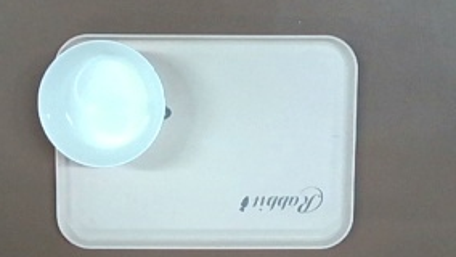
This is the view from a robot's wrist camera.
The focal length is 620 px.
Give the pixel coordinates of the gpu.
no gpu in view

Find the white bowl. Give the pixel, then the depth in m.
(97, 105), 0.614 metres

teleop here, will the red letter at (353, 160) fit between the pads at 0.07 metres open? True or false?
not visible

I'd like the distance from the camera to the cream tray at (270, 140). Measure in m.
0.638

